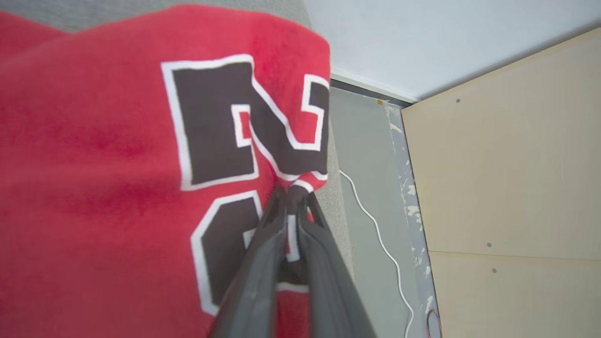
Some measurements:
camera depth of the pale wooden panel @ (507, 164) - 62.7 centimeters
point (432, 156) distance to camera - 81.6 centimeters
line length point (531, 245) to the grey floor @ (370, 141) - 53.3 centimeters
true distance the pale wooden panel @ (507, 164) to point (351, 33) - 55.8 centimeters
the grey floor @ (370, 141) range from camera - 80.8 centimeters
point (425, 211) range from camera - 83.0 centimeters
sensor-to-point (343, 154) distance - 71.3 centimeters
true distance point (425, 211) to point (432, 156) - 20.0 centimeters
